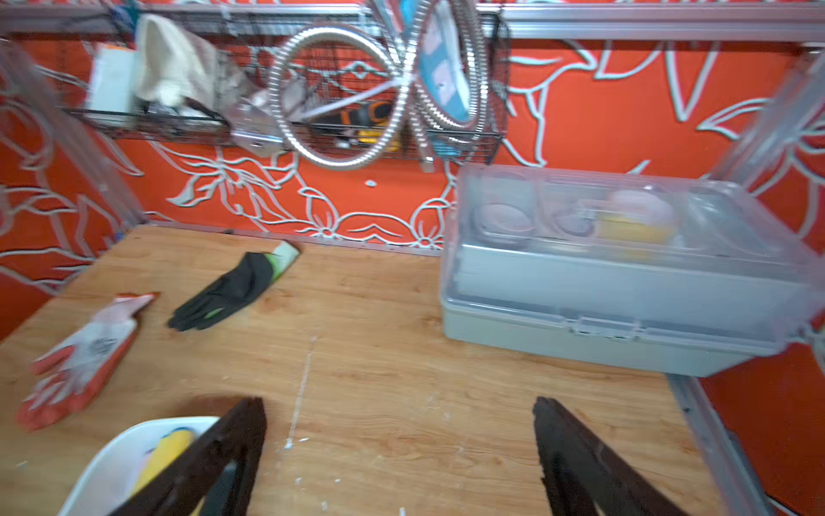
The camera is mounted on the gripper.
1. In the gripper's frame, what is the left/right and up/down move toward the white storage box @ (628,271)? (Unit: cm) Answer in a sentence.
Move the gripper 26.4cm right and 8.4cm down.
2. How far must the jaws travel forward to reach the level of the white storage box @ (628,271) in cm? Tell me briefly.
About 23.8cm, forward only.
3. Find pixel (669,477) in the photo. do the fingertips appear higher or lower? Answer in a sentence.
In the photo, the fingertips appear higher than pixel (669,477).
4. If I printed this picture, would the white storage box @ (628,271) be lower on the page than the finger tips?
No.
